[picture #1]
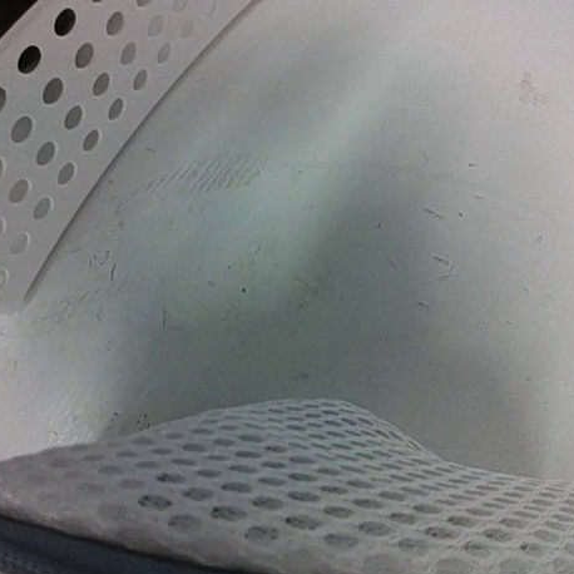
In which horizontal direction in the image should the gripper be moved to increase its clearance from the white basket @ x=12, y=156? right
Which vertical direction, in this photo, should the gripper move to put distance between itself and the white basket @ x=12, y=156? down
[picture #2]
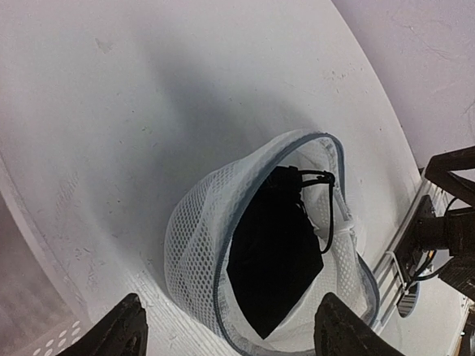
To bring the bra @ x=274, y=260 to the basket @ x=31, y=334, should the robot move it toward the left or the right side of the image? left
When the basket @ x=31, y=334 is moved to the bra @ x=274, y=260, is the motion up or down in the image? up
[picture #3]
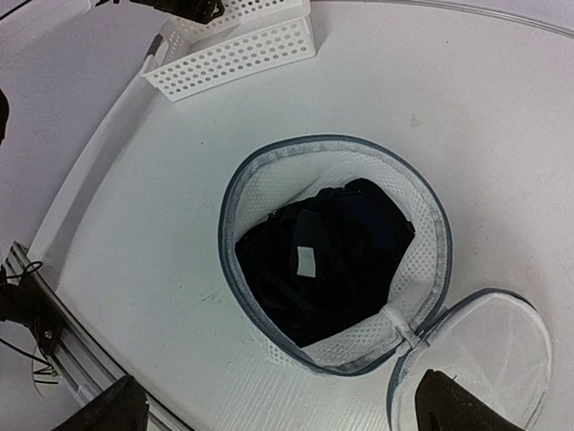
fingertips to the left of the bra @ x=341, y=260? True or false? true
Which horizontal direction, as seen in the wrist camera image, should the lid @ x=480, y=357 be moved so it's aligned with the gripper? left
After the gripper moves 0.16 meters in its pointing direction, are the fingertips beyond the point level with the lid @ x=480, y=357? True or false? true
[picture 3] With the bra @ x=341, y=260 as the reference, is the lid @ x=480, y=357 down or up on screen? down
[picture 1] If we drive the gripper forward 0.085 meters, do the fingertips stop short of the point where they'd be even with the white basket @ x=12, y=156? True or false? false
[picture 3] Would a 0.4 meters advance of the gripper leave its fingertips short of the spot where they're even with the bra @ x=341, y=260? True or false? false
